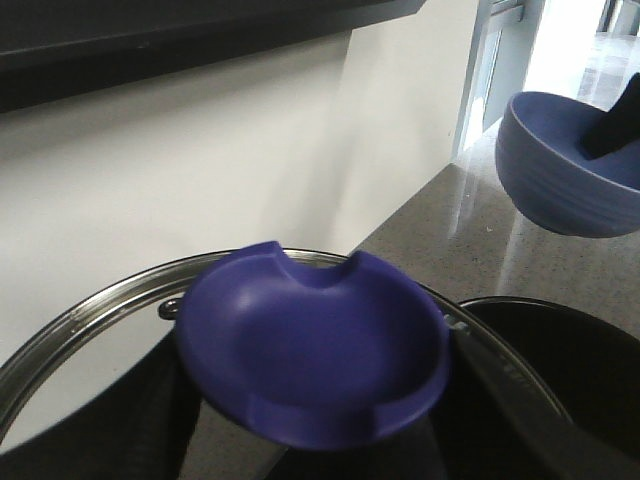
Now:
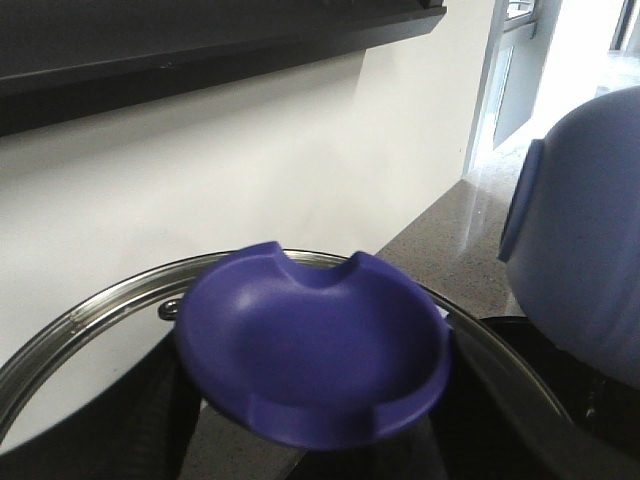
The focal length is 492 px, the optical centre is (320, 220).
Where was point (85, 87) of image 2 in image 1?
[59, 68]
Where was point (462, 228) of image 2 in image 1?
[451, 212]
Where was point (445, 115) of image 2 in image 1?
[433, 98]
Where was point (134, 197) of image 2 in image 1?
[117, 183]
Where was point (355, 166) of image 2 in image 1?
[343, 150]
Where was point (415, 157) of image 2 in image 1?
[403, 141]
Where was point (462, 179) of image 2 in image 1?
[451, 163]
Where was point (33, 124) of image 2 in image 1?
[6, 107]
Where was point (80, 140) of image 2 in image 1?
[59, 125]
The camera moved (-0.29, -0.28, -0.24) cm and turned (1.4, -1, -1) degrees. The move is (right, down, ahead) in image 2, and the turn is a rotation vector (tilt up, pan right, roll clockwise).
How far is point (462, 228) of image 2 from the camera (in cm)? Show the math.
Same point in image 1: (451, 212)
Lens distortion: small
Corrected for the turn = (451, 212) rotated by (-1.4, 1, 1) degrees = (460, 226)
Disparity in x = 460 − 462 = -2 px, too small to triangulate
Estimated depth ≈ 75.6 cm
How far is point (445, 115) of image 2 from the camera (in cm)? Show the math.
Same point in image 1: (433, 98)
Lens distortion: small
Corrected for the turn = (433, 98) rotated by (-1.4, 1, 1) degrees = (443, 112)
Disparity in y = 112 − 115 = -3 px, too small to triangulate
Estimated depth ≈ 73.8 cm
